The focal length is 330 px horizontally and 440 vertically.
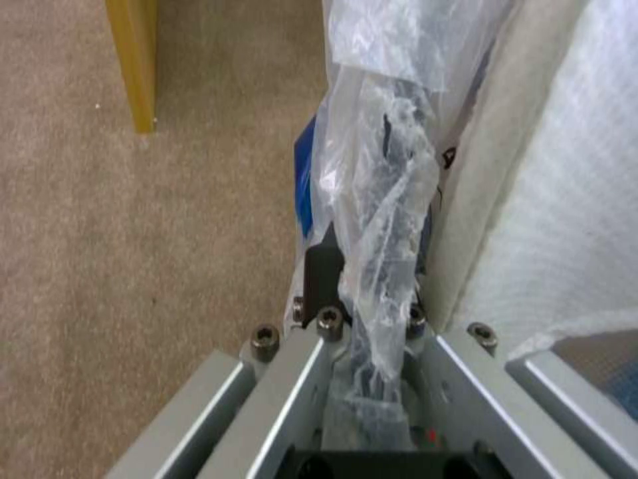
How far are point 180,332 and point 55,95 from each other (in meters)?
0.367

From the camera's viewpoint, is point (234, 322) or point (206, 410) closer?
point (206, 410)

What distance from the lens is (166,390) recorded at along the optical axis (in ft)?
1.181

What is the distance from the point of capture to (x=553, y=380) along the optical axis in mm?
76

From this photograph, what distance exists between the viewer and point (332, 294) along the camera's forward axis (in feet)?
0.352

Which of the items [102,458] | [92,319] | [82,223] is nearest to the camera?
[102,458]

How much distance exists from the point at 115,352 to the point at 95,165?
8.64 inches

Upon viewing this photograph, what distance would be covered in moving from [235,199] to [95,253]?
0.187 meters

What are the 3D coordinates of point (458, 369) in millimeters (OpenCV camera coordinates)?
(35, 24, 81)

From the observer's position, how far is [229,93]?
57.8 cm

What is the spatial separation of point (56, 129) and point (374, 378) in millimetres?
574

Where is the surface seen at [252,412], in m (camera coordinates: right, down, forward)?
(-0.014, 0.027, 0.069)

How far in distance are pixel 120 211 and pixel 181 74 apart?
0.235 m

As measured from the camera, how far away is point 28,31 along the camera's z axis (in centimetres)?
54.1

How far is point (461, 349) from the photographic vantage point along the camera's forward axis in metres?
0.085

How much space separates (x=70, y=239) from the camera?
16.08 inches

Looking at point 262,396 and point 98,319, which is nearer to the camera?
point 262,396

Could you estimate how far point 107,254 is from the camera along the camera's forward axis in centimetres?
41.1

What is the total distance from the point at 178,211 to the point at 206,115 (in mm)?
154

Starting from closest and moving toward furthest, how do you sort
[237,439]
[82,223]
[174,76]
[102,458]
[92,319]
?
[237,439] < [102,458] < [92,319] < [82,223] < [174,76]

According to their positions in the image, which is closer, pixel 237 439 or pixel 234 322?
pixel 237 439

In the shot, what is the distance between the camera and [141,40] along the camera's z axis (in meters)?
0.457

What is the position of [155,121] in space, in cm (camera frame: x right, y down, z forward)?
(-26.1, -14.6, 51.6)
